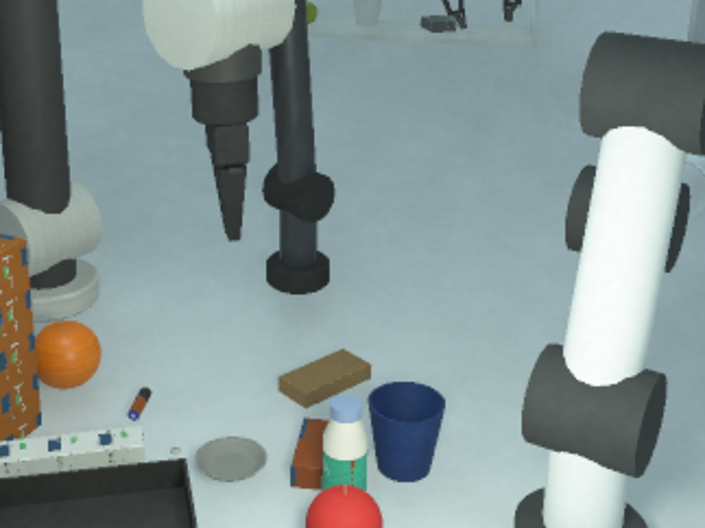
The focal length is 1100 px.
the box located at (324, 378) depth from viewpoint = 1308mm
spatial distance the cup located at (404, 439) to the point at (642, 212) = 351mm
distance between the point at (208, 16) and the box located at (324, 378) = 462mm
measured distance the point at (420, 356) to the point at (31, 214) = 531mm
